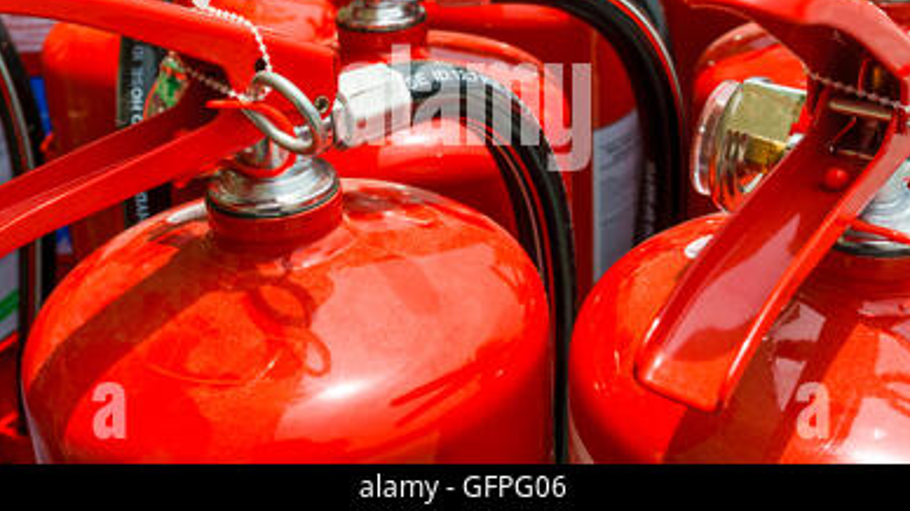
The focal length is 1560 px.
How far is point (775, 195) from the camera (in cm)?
40.2
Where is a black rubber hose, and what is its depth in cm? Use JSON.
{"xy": [524, 193], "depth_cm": 52.6}
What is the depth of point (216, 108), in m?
0.439
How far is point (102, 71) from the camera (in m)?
0.660
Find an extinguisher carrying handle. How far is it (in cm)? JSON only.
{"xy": [789, 195], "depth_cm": 40.2}
